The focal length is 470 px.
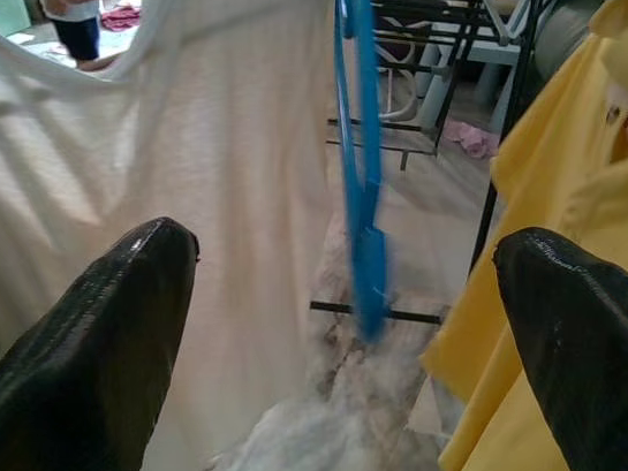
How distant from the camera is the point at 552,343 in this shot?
0.08 m

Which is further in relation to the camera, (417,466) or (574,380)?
(417,466)

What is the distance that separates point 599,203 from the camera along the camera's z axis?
308 millimetres

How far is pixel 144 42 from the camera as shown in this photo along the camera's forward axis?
0.929 ft

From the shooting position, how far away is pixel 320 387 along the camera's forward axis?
898 millimetres

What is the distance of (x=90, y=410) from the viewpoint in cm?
6.1

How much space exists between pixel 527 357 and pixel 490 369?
37.2 cm

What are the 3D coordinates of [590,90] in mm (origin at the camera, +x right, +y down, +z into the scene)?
(213, -112, 356)

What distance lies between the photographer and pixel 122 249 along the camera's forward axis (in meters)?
0.08

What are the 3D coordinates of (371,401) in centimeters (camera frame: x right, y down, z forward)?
(11.0, 31.7, 88.6)

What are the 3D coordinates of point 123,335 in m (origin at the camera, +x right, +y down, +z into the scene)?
(-0.028, 0.015, 0.069)

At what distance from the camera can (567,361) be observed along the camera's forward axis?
0.07m

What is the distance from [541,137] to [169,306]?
0.42 meters

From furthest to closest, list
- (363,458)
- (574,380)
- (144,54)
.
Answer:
(363,458) > (144,54) > (574,380)

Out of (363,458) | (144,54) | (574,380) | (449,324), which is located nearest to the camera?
(574,380)

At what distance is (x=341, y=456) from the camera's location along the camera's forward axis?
0.81 m

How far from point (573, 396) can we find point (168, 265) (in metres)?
0.07

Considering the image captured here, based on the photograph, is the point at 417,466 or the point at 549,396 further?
the point at 417,466

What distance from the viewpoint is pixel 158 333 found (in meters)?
0.08

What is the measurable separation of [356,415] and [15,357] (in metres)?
0.87

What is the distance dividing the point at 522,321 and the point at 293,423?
824mm

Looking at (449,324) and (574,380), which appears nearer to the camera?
(574,380)
